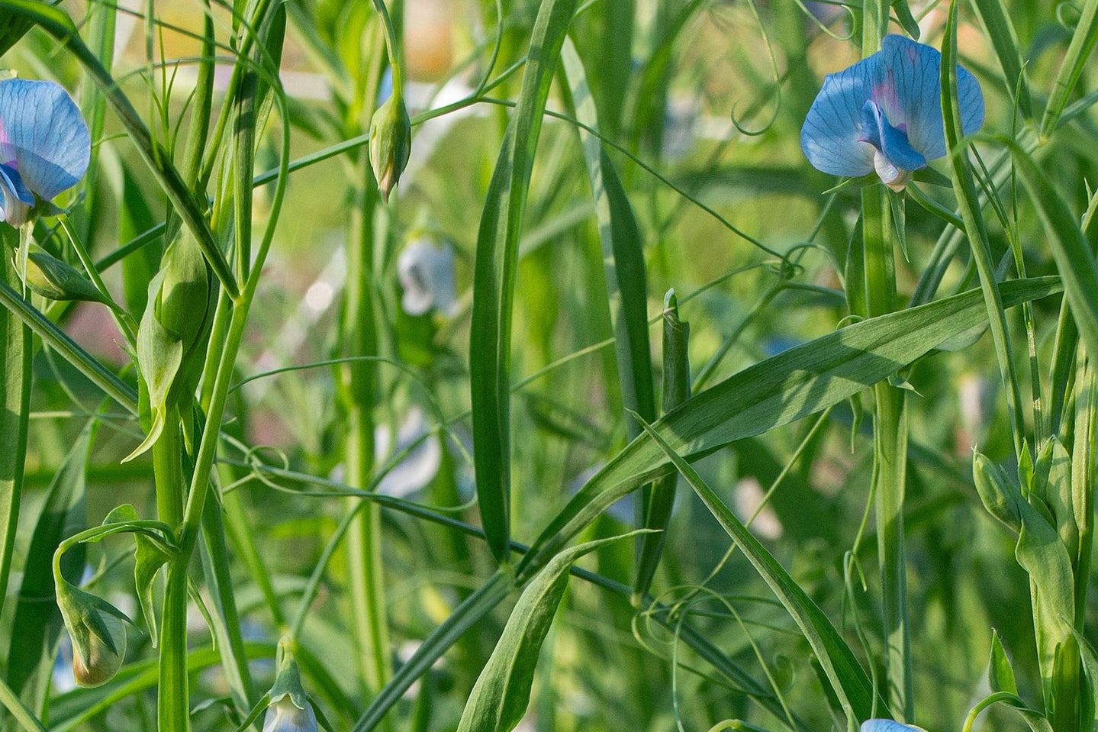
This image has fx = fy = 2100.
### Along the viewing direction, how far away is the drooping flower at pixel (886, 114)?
The drooping flower at pixel (886, 114) sits about 21.8 centimeters away.

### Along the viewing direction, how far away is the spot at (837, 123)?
The spot at (837, 123) sits about 21.9 centimeters away.

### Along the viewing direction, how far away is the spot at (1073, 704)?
The spot at (1073, 704) sits about 22.5 centimeters away.

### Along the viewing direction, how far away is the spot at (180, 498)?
The spot at (180, 498) sits about 21.9 centimeters away.

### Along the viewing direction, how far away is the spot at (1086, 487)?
The spot at (1086, 487) sits about 22.4 centimeters away.

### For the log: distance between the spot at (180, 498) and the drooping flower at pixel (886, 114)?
The distance is about 8.4 centimeters.

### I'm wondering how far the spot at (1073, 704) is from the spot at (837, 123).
Approximately 6.7 centimeters.

